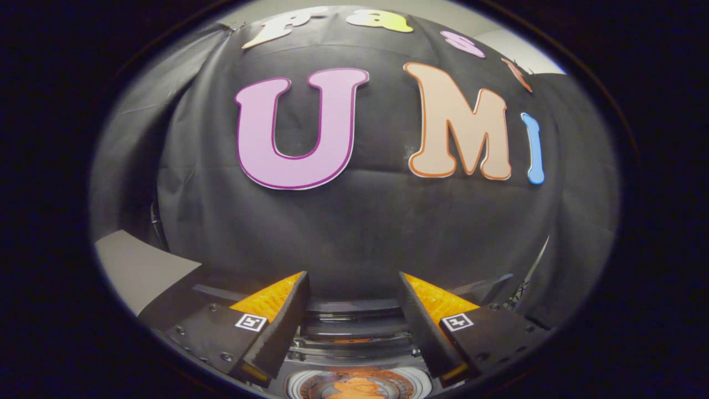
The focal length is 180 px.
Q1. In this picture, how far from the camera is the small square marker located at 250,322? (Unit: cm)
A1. 5.8 centimeters

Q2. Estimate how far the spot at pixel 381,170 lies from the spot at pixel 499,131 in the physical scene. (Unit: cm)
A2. 33.4 centimeters

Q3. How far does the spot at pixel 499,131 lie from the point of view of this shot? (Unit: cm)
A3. 30.8 centimeters

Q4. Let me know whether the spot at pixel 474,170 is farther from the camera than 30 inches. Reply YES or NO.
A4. NO

